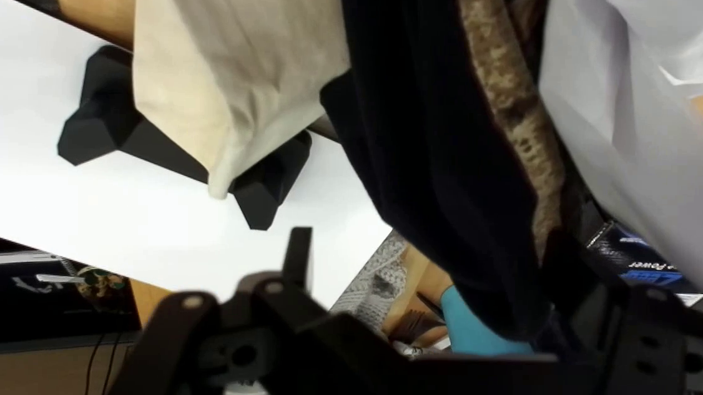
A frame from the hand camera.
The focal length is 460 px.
pixel <70, 351>/pixel <528, 117> closer to camera: Pixel <528, 117>
pixel <355, 204>/pixel <14, 379> closer to camera: Pixel <355, 204>
pixel <125, 113>/pixel <119, 244> closer to camera: Pixel <125, 113>
estimated depth of pixel <235, 340>: 10.9 cm
true distance pixel <119, 244> to pixel <125, 113>: 14.3 cm
